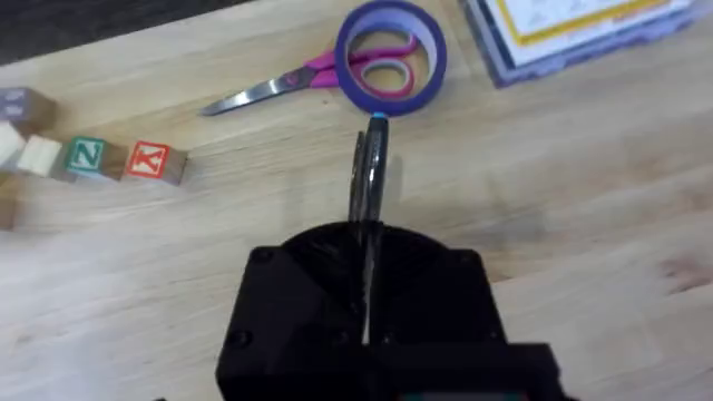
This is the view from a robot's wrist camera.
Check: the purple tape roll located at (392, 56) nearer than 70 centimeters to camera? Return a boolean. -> true
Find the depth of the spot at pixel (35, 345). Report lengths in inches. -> roughly 13.2 inches
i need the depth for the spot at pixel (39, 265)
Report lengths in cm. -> roughly 35.0 centimeters
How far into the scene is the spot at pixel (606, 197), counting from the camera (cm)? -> roughly 35.3 centimeters
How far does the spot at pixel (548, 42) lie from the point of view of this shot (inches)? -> roughly 13.4 inches
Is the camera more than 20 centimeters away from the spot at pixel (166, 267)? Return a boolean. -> true
